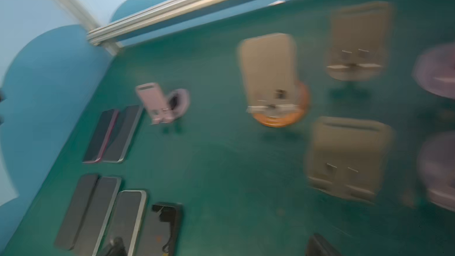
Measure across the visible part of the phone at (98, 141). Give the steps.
Physical size: about 15.0 cm
Endpoints: (90, 163), (112, 109)
Size in the image = sqrt((112 - 90)^2 + (163 - 109)^2) = 58 px
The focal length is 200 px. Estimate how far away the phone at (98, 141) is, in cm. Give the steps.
Distance = focal length * physical size / size in the image = 200 * 15.0 / 58 = 51.7 cm
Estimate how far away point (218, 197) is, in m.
0.310
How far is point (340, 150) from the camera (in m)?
0.192
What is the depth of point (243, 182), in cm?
30.3
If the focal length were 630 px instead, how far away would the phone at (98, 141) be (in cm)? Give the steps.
Distance = focal length * physical size / size in the image = 630 * 15.0 / 58 = 162.9 cm
